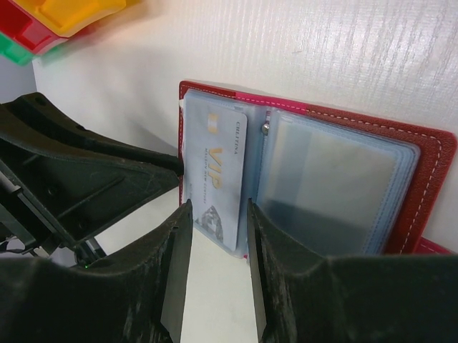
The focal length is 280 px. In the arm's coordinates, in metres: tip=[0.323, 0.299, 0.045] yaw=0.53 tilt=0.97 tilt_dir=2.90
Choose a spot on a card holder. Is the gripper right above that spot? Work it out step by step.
Card holder: at (358, 178)
Going straight down, the gripper lands at: (242, 201)
Offset right in the picture: about 0.061 m
Offset up in the picture: about 0.026 m
Picture right, in the arm's axes = (cos(yaw), sin(yaw)) = (cos(0.53), sin(0.53)) = (0.863, 0.506)
Picture up, in the arm's axes = (-sin(yaw), cos(yaw)) = (-0.506, 0.863)
Move = offset right * picture right + offset up * picture up = 0.061 * (0.863, 0.506) + 0.026 * (-0.506, 0.863) = (0.039, 0.053) m
Target = tip + move = (0.323, 0.299) + (0.039, 0.053) = (0.362, 0.352) m
Length of the move = sqrt(0.039^2 + 0.053^2) = 0.066 m
Lined up (within 0.02 m)? 0.066 >= 0.02, so no
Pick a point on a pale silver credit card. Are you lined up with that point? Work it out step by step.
Pale silver credit card: at (215, 128)
Going straight down, the gripper lands at: (242, 201)
Offset right in the picture: about -0.020 m
Offset up in the picture: about 0.041 m
Picture right, in the arm's axes = (cos(yaw), sin(yaw)) = (cos(0.53), sin(0.53)) = (0.863, 0.506)
Picture up, in the arm's axes = (-sin(yaw), cos(yaw)) = (-0.506, 0.863)
Move = offset right * picture right + offset up * picture up = -0.020 * (0.863, 0.506) + 0.041 * (-0.506, 0.863) = (-0.038, 0.025) m
Target = tip + move = (0.323, 0.299) + (-0.038, 0.025) = (0.285, 0.324) m
Length of the move = sqrt((-0.038)^2 + 0.025^2) = 0.045 m
Lined up (within 0.02 m)? 0.045 >= 0.02, so no
